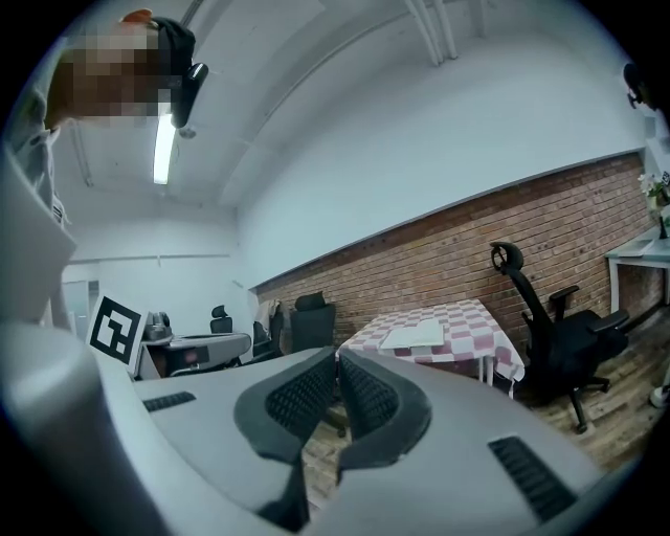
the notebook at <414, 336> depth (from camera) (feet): 2.3
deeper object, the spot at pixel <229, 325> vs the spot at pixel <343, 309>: spot at pixel <229, 325>
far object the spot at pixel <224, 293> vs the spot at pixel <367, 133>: spot at pixel <224, 293>
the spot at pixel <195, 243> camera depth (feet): 7.2
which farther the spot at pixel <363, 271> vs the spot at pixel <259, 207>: spot at pixel <259, 207>
